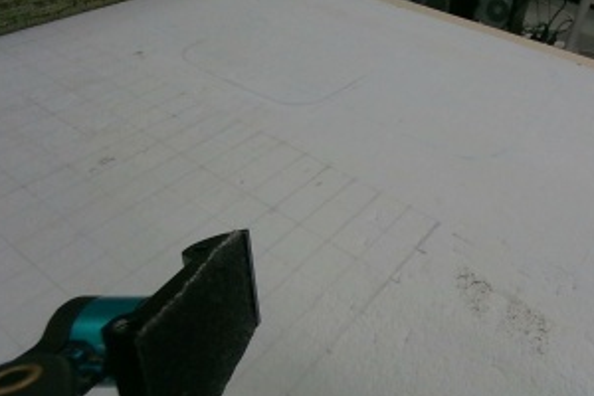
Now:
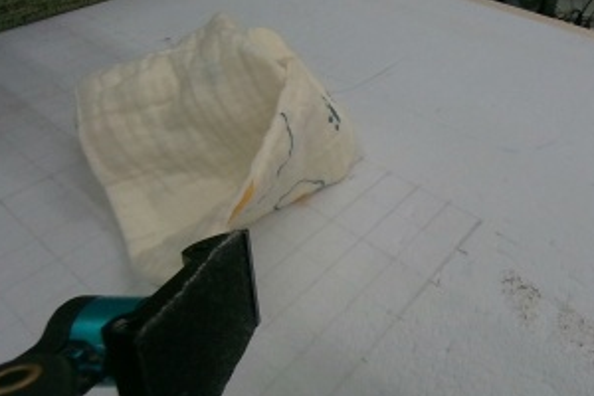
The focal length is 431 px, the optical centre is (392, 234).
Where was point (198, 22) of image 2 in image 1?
[171, 37]
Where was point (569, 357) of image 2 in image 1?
[516, 343]
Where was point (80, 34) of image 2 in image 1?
[51, 47]
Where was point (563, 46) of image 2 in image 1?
[519, 60]
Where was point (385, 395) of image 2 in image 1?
[347, 381]
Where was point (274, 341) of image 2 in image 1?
hidden
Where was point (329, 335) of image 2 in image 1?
[296, 329]
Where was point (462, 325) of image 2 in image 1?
[419, 317]
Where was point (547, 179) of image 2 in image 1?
[501, 183]
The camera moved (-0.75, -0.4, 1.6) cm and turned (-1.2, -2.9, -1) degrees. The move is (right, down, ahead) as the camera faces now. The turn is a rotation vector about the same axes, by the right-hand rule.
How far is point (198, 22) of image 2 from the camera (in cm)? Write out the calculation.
In image 1: (171, 37)
Lens distortion: small
Without the rotation = (171, 37) rotated by (1.2, 2.9, 1) degrees = (199, 27)
Shift in y = 27 − 22 = 5 px, too small to triangulate
Depth ≈ 36.2 cm
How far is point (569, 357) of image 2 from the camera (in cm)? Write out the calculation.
In image 1: (516, 343)
Lens distortion: small
Without the rotation = (516, 343) rotated by (1.2, 2.9, 1) degrees = (537, 337)
Shift in x = 537 − 569 = -32 px
Pixels from centre = 537 − 392 = 145 px
Depth = (focal length × move right − pixels from centre × move ahead) ÷ shift = (431 × (-0.75) − 145 × 1.6) ÷ (-32) = (-323.25 − 232) ÷ (-32) = -555.25 ÷ (-32) = 17.4 cm
